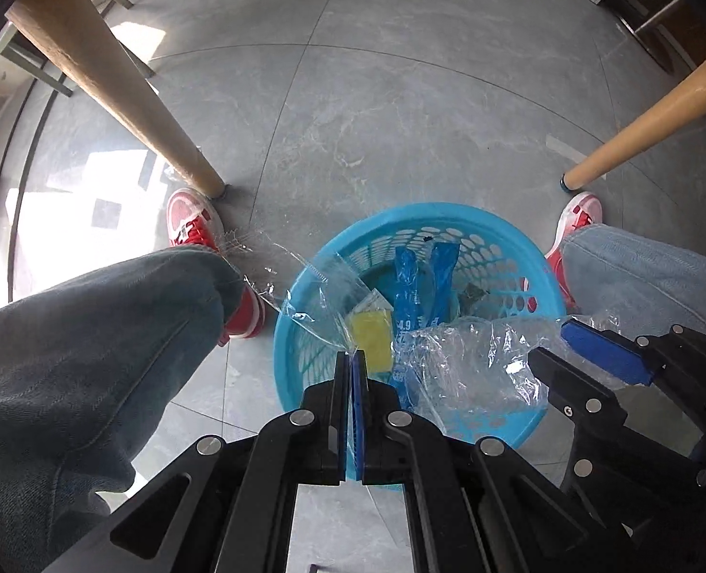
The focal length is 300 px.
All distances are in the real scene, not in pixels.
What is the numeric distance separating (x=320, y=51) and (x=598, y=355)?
641 mm

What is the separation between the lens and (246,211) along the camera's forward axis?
474 millimetres

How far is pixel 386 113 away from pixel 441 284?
36.6cm

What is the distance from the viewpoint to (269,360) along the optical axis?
488 mm

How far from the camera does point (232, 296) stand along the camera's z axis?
34.8 cm

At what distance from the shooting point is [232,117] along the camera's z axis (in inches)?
18.24

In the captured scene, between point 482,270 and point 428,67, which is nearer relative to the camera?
point 482,270

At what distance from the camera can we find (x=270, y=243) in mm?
477

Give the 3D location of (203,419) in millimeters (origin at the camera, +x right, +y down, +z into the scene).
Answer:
(-300, 267, 498)

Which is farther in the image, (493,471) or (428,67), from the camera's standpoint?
(428,67)

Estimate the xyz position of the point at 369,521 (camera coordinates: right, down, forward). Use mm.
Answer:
(38, 528, 508)

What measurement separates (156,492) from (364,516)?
2.154 ft

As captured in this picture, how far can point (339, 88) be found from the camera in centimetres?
45.8

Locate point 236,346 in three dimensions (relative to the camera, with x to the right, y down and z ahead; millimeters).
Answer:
(-207, 107, 488)

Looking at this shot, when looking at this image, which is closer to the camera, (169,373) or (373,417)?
(373,417)

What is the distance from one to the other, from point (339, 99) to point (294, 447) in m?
0.55

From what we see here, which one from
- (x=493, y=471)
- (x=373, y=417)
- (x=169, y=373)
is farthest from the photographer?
(x=169, y=373)

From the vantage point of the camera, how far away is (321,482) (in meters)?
0.07

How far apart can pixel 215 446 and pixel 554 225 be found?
0.61 m

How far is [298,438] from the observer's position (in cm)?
7.1

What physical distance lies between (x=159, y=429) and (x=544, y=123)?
107.2cm

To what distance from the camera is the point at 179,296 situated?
9.71 inches

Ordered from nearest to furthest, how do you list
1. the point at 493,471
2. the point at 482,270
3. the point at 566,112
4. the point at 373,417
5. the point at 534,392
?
the point at 493,471
the point at 373,417
the point at 534,392
the point at 482,270
the point at 566,112
